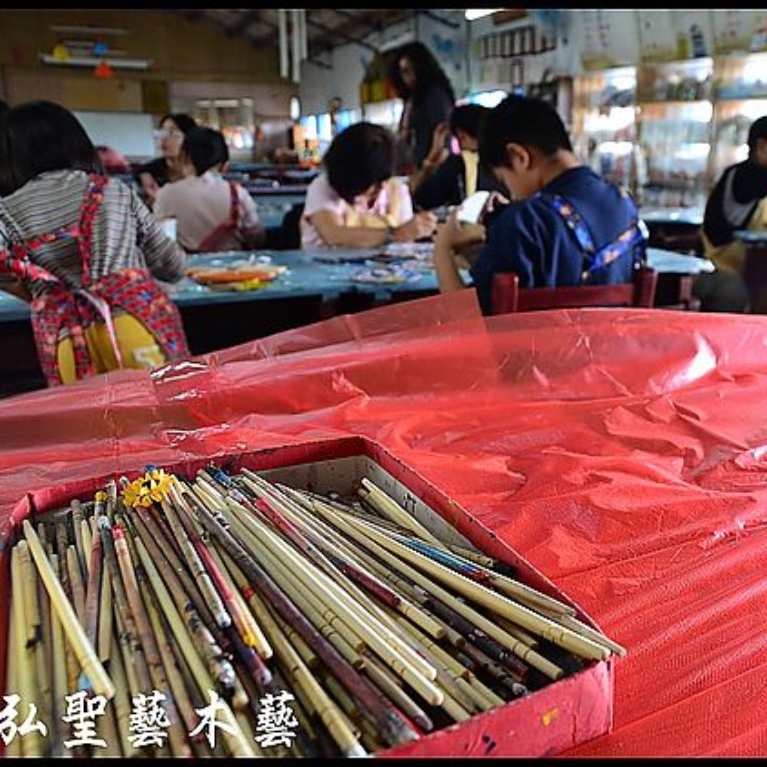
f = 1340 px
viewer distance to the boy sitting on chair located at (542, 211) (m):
3.661
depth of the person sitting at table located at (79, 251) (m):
3.727
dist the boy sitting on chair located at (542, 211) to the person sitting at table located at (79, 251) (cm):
129.6
